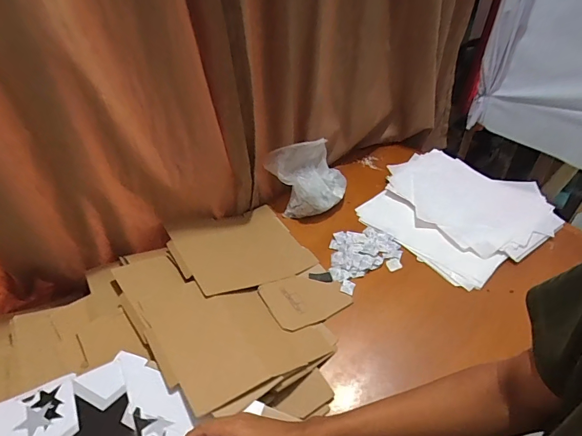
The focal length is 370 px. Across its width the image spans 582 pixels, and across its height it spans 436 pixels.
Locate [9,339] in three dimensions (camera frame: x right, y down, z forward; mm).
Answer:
(-527, 227, 701)

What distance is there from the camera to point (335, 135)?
3.752 ft

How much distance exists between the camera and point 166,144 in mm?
770

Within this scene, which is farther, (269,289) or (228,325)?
(269,289)

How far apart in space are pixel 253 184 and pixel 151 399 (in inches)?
22.81

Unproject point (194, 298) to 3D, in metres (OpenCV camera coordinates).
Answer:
(-0.197, 0.165, 0.763)

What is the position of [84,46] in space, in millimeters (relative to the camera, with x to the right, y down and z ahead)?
(-312, -259, 565)

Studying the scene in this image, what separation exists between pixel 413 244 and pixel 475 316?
0.23 meters

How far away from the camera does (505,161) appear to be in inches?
79.42

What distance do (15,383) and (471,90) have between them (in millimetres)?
1969

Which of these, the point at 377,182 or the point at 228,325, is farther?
the point at 377,182

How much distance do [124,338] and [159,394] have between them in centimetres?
13.8

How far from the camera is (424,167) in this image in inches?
45.71

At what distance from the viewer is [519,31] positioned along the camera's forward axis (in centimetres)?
121.5

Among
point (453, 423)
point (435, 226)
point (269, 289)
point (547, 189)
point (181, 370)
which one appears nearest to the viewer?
point (453, 423)

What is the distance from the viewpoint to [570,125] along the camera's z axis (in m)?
1.15

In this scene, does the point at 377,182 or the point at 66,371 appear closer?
the point at 66,371

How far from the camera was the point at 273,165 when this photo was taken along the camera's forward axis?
1.02 metres

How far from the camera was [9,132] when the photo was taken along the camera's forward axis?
1.981ft

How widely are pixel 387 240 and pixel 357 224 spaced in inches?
4.36

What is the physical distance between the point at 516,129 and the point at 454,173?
42.5 centimetres

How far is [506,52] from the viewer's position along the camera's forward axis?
1.27 m

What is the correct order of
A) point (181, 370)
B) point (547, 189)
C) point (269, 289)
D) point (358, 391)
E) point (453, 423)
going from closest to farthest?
1. point (453, 423)
2. point (181, 370)
3. point (358, 391)
4. point (269, 289)
5. point (547, 189)
